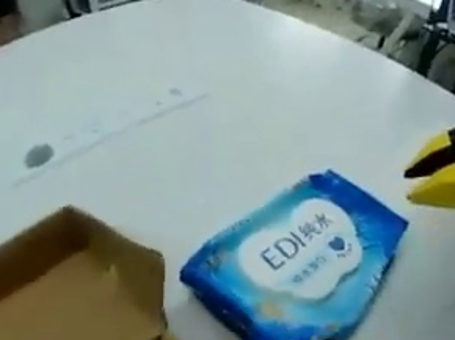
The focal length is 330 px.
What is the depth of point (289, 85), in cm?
50.1
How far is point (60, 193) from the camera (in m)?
0.312
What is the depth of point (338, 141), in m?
0.411
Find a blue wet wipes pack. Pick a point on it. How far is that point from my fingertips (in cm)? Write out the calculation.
Where the fingertips would meet: pixel (244, 331), depth ~ 12.4 cm
Blue wet wipes pack: pixel (292, 276), depth ~ 23.3 cm
Ahead = object depth - fingertip depth = 23.3 - 12.4 = 10.9 cm
Right of the fingertips ~ 3.2 cm
Down from the fingertips ~ 0.2 cm
Total distance = sqrt(ahead**2 + right**2 + down**2) = sqrt(10.9**2 + 3.2**2 + 0.2**2) = 11.4 cm
